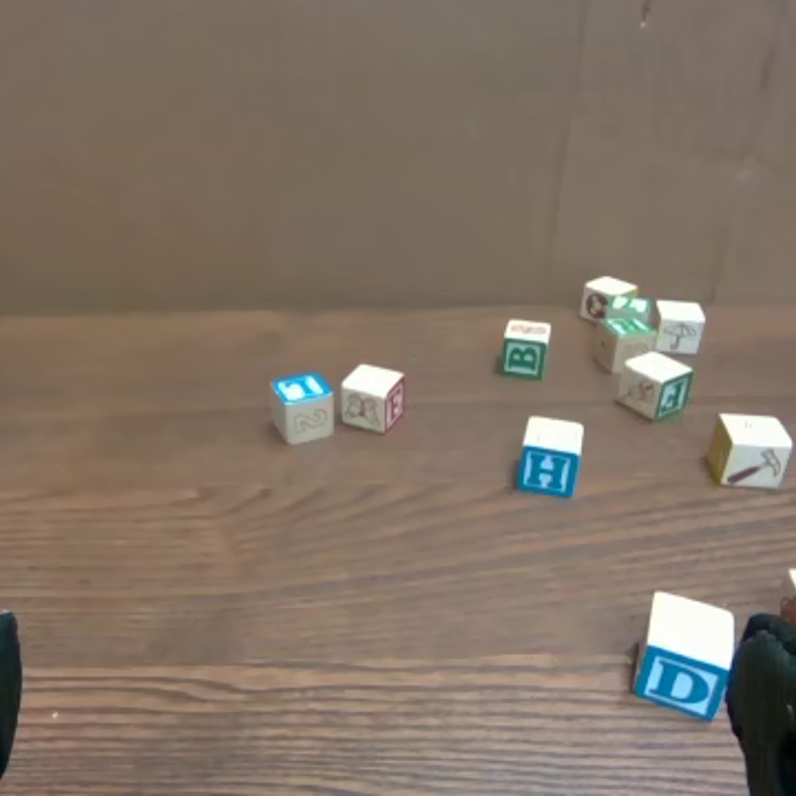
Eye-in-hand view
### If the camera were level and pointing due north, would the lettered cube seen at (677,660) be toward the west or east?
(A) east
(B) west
(A)

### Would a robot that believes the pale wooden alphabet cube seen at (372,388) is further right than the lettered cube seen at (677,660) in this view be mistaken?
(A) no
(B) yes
(B)

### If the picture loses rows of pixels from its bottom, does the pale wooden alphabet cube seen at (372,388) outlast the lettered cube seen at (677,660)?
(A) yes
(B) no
(A)

